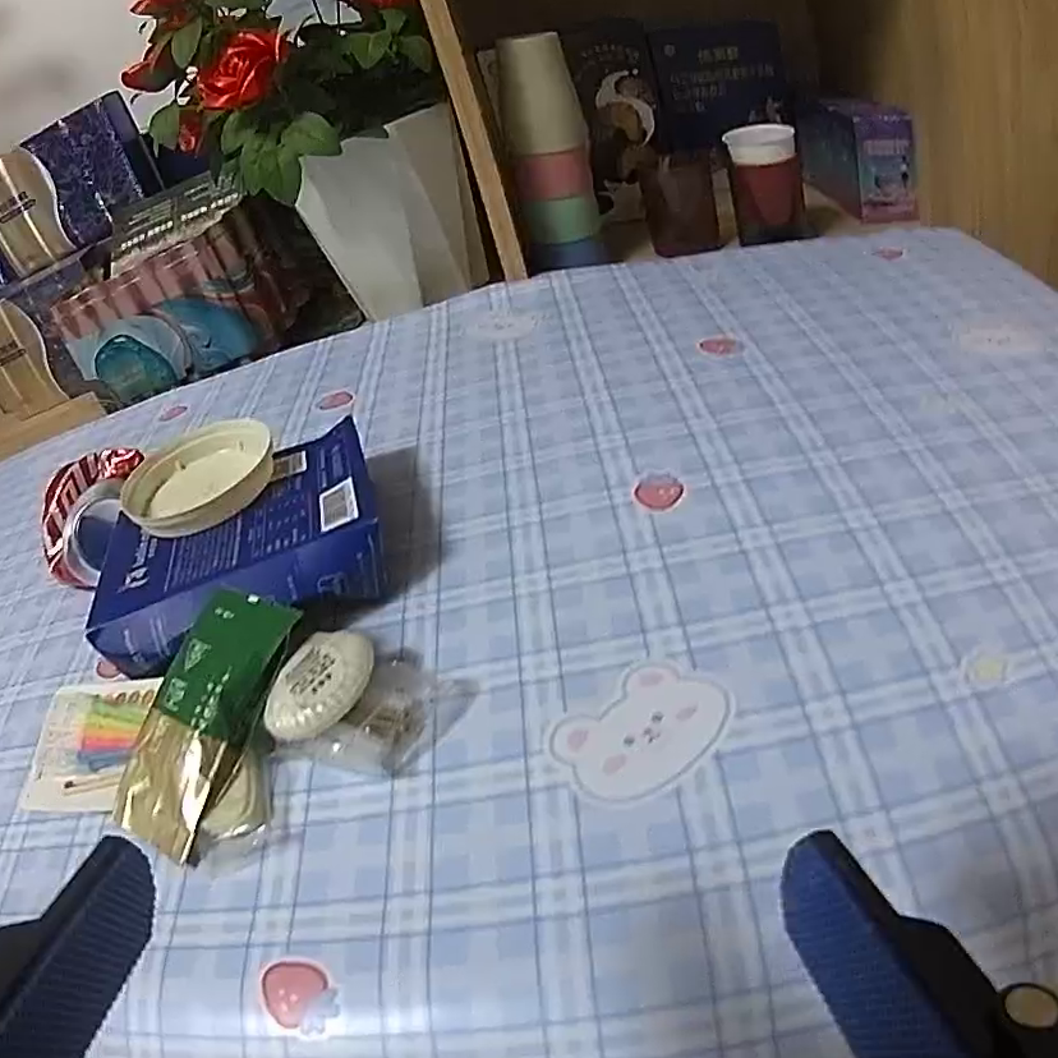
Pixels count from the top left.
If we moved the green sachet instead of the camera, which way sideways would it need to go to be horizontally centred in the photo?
Right.
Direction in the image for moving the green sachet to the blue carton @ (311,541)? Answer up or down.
Up.
